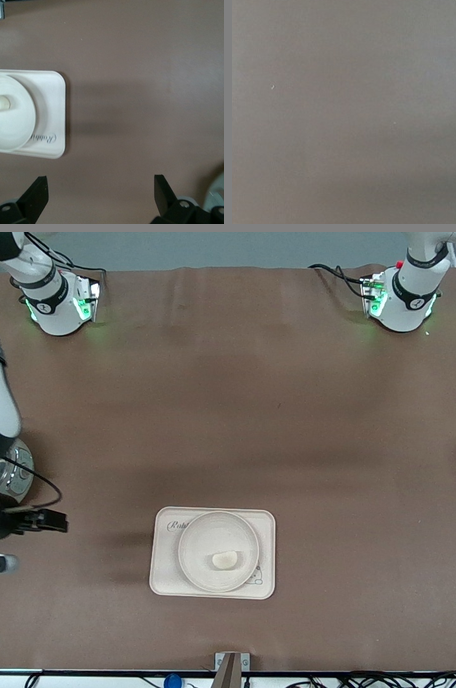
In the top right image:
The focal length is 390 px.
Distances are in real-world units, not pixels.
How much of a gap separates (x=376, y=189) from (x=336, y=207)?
0.222ft

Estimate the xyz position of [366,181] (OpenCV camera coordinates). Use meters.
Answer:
(0.033, 0.109, 0.623)

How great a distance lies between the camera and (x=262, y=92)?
59.5 cm

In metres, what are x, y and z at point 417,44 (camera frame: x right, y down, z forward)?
(0.108, -0.102, 0.631)

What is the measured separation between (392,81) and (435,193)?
0.188 meters

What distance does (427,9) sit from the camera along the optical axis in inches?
24.87

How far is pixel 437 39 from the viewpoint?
2.084ft

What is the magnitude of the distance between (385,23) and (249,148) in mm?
283

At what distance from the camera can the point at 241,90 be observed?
23.24 inches

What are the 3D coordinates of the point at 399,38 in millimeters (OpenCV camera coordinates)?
(81, -111, 626)

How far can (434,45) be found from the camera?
63.5 centimetres

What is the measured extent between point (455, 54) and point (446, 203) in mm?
232

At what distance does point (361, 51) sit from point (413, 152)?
0.578 ft

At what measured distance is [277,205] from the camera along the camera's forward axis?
0.603m

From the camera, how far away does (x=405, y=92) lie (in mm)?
630

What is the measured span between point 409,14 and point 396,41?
0.045 m

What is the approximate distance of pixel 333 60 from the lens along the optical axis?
611 millimetres

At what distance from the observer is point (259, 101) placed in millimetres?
595
